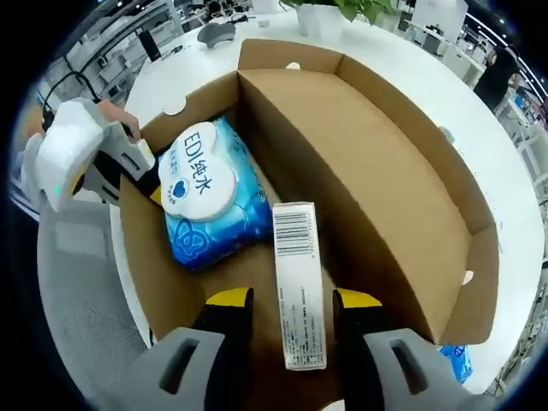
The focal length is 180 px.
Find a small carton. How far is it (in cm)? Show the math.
Position in the image: (300, 291)
Edge pixels: (276, 288), (322, 284)
Span in pixels = √((322 − 276)² + (288 − 284)²) = 46 px
Actual span ≈ 2.7 cm
Distance from the camera = focal length × actual span ÷ span in pixels = 180 × 2.7 ÷ 46 = 10.6 cm
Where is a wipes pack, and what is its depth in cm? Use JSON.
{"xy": [210, 193], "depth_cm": 12.7}
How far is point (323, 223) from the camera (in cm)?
14.1
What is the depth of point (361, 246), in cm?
10.5
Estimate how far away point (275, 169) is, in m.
0.181
